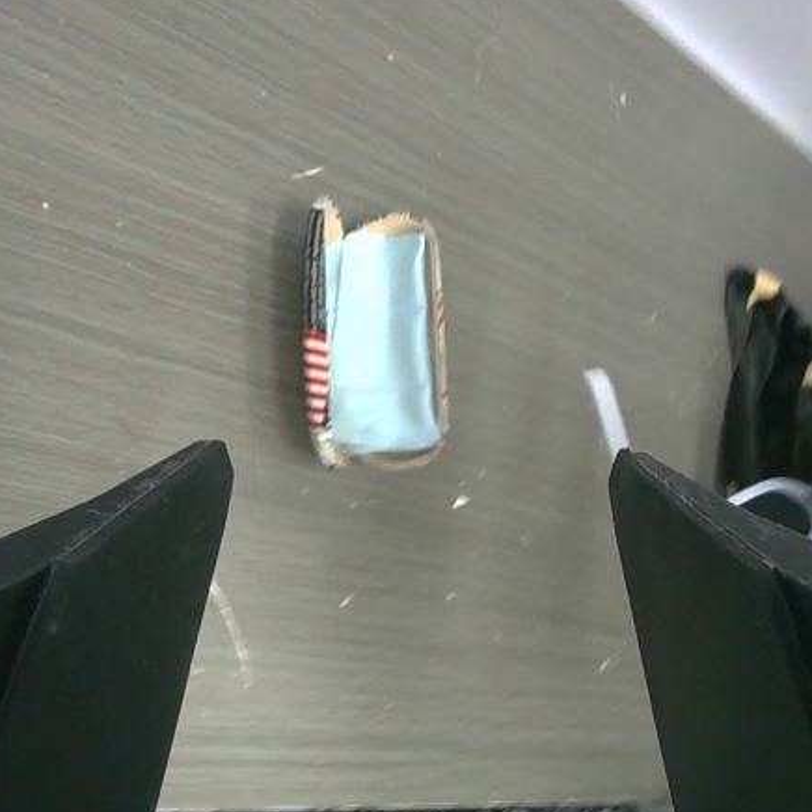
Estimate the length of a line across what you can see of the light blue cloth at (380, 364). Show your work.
True size ≈ 14.0 cm
Opposite edges: (370, 234), (387, 451)
Size in the image = √((387 − 370)² + (451 − 234)²) = 218 px
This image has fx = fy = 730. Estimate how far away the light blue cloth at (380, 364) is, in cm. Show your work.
Distance from the camera = focal length × true size ÷ size in the image = 730 × 14.0 ÷ 218 = 46.9 cm
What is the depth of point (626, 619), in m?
0.579
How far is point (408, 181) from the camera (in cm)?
51.6
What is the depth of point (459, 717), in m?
0.477
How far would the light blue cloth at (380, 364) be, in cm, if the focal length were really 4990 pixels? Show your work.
Distance from the camera = focal length × true size ÷ size in the image = 4990 × 14.0 ÷ 218 = 320.5 cm
